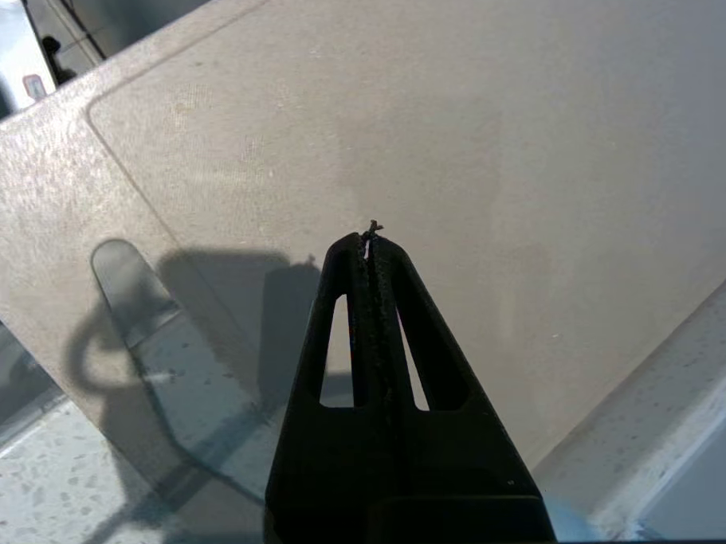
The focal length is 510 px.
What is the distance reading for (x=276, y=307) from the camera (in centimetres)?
19.1

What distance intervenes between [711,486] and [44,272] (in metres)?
0.276

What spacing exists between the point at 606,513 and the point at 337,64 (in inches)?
8.53

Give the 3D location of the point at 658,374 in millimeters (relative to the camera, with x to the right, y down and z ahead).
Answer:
(149, 52, 272)

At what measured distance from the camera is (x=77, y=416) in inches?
6.69

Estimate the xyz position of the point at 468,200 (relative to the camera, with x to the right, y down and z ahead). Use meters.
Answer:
(0.043, -0.030, 0.217)

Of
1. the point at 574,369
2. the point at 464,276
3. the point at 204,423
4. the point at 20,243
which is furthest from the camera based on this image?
the point at 574,369

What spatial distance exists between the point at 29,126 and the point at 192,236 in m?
0.060

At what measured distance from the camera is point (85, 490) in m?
0.174

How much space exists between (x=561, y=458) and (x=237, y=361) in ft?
0.559

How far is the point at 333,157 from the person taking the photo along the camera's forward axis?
19.0cm

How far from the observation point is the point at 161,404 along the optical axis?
0.178 m

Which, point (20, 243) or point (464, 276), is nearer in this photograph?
point (20, 243)

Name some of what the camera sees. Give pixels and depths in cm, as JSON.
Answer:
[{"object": "cutting board", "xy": [443, 125], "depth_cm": 20.7}]

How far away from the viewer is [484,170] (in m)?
0.218

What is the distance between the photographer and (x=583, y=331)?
257mm

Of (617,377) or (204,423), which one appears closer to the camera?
(204,423)

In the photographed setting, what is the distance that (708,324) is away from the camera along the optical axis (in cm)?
28.3
